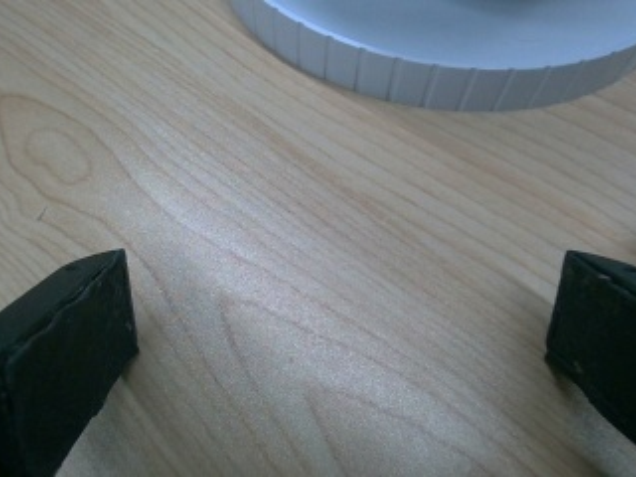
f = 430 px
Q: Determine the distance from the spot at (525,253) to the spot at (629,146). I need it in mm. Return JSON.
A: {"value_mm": 50}
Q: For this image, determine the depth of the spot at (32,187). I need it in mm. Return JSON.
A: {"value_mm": 111}
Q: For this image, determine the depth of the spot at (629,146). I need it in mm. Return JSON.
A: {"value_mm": 123}
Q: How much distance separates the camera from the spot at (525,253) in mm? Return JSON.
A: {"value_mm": 107}
